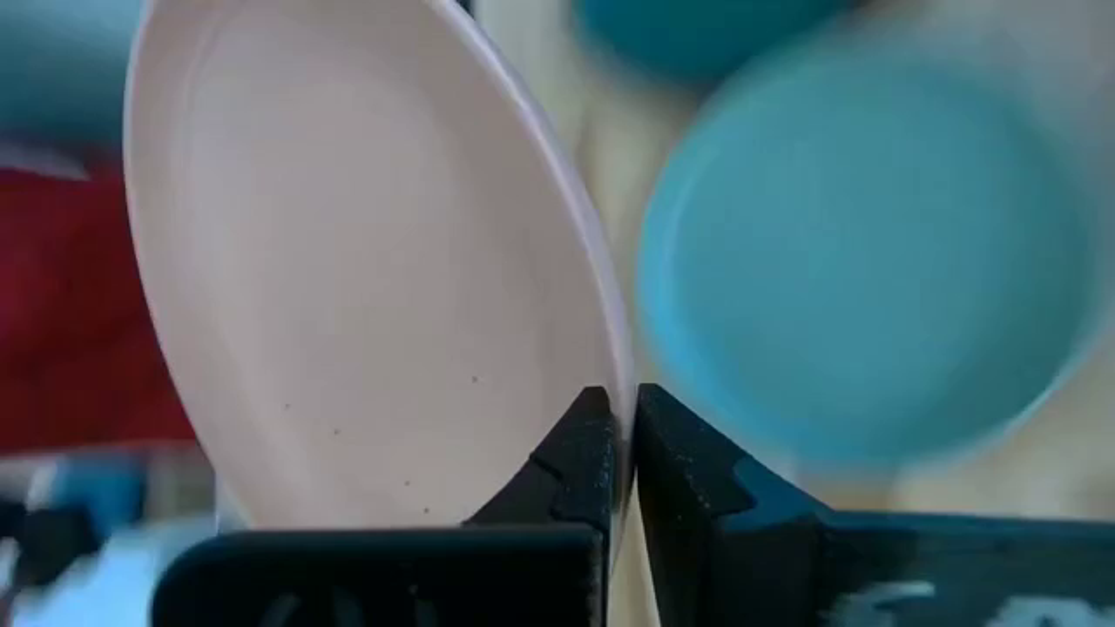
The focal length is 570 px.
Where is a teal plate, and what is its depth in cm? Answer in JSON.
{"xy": [868, 289], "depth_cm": 24.6}
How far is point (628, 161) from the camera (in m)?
0.34
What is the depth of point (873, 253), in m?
0.24
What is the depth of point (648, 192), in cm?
32.5
